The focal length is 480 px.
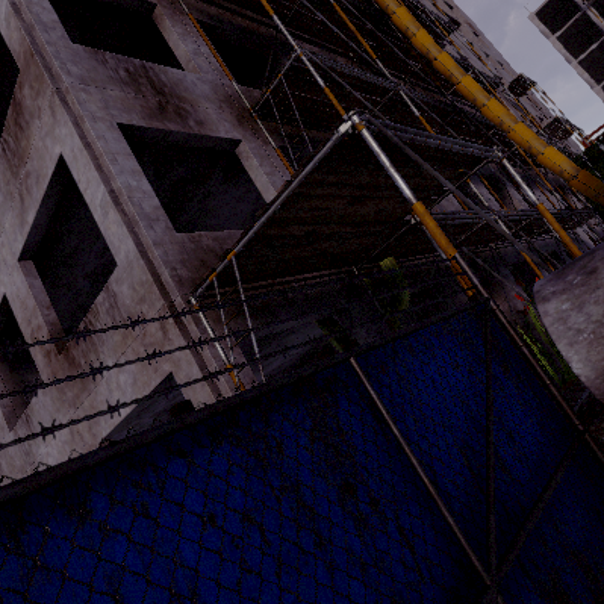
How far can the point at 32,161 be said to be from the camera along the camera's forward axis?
26.4 feet

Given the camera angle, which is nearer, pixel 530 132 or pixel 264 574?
pixel 264 574

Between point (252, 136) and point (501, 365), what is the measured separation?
26.6 feet

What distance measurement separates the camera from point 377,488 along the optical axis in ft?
6.60

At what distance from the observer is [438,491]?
7.40 ft

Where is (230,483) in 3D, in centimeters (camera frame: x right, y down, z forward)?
(-24, 61, 157)

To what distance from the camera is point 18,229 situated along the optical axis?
878cm

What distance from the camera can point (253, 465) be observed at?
1.67m

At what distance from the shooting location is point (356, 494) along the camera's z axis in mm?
1913

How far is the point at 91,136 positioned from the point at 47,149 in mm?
1155

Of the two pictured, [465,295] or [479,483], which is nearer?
[479,483]

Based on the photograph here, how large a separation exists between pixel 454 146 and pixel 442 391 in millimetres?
4224

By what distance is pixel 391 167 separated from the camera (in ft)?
14.2

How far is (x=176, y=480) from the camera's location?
145cm

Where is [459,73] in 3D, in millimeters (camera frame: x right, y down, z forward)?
(4189, -6197, 14190)

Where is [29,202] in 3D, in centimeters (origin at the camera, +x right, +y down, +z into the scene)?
(-493, -180, 834)

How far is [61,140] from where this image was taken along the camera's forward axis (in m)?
7.36

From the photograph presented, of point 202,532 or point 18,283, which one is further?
point 18,283

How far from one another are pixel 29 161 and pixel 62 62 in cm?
174

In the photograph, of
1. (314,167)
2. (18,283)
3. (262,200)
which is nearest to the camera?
(314,167)

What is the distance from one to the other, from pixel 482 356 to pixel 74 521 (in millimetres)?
2805

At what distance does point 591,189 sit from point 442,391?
12.1m

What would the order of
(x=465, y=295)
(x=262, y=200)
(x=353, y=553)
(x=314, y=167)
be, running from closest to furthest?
1. (x=353, y=553)
2. (x=314, y=167)
3. (x=465, y=295)
4. (x=262, y=200)
